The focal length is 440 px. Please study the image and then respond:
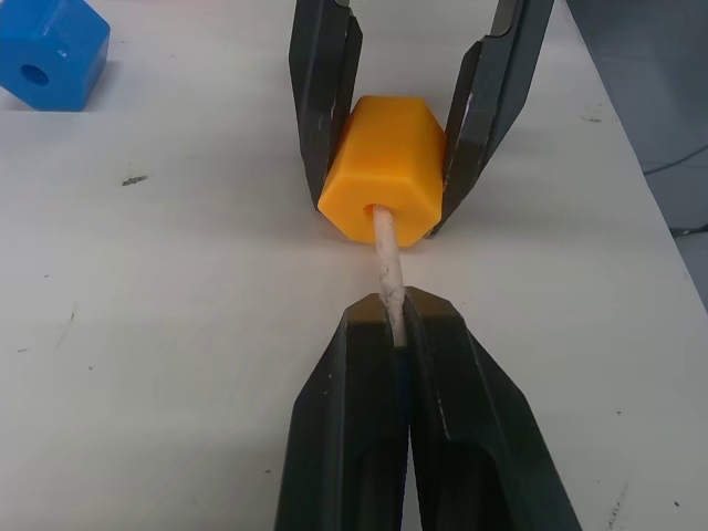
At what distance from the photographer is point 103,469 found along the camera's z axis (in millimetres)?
93

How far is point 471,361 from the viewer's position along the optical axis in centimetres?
6.9

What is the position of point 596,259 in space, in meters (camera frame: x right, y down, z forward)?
(0.070, -0.001, 0.124)

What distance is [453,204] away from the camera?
111 millimetres

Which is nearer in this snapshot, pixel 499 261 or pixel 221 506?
pixel 221 506

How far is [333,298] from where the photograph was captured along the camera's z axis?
4.54 inches

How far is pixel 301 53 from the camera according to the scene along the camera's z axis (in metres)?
0.11

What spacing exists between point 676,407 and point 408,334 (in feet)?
0.24

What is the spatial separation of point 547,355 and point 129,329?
0.11m

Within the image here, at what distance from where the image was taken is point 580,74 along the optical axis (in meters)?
0.17

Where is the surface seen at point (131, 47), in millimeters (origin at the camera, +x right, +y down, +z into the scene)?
(-91, -89, 175)

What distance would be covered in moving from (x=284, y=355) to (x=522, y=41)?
0.304ft

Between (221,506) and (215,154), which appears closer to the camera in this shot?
(221,506)

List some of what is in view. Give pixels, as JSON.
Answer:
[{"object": "lace", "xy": [387, 260]}]

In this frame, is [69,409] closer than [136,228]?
Yes

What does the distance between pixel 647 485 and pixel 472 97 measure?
0.312 ft

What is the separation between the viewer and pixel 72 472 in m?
0.09

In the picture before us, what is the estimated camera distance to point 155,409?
0.327 feet
